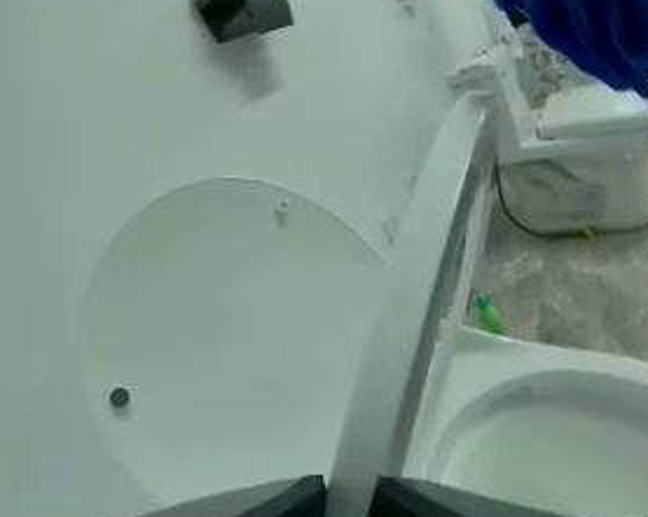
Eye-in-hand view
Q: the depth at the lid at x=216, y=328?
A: 12.5 in
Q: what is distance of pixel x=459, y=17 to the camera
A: 79.6 in
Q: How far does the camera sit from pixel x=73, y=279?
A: 18.1 in
